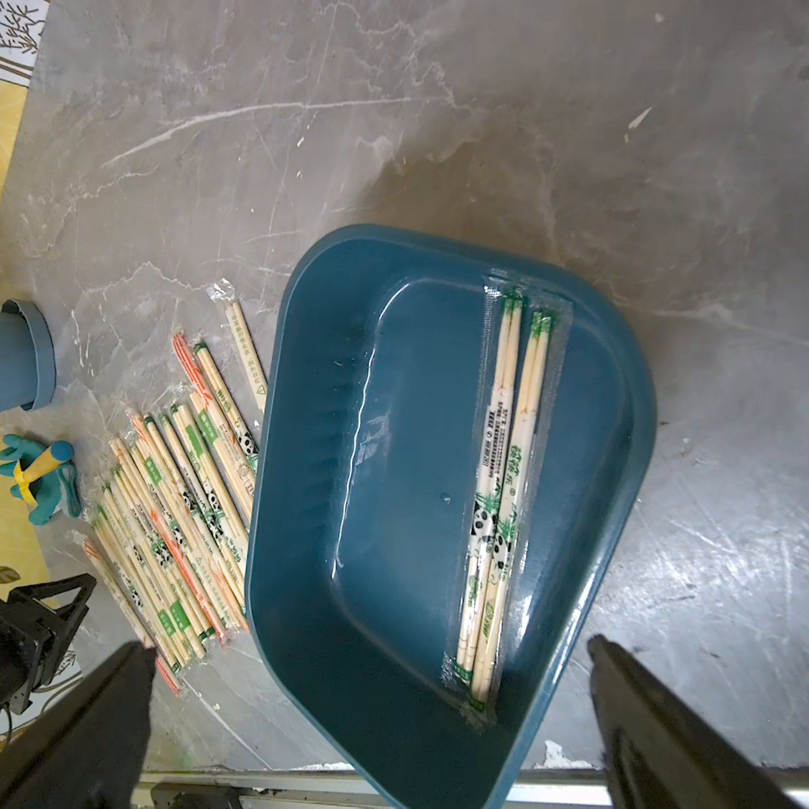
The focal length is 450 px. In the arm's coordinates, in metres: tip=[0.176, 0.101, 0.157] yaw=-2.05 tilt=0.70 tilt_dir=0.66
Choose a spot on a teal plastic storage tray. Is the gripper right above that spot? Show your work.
Teal plastic storage tray: at (307, 421)
Going straight down, the gripper lands at: (554, 469)
Offset right in the picture: about -0.118 m
Offset up in the picture: about 0.013 m
Picture right, in the arm's axes = (cos(yaw), sin(yaw)) = (cos(-2.05), sin(-2.05)) = (-0.461, -0.887)
Picture up, in the arm's axes = (-sin(yaw), cos(yaw)) = (0.887, -0.461)
Move = offset right * picture right + offset up * picture up = -0.118 * (-0.461, -0.887) + 0.013 * (0.887, -0.461) = (0.066, 0.099) m
Goal = tip + move = (0.176, 0.101) + (0.066, 0.099) = (0.242, 0.200) m
Length of the move = sqrt(0.066^2 + 0.099^2) = 0.119 m
Lined up (within 0.02 m)? 0.119 >= 0.02, so no
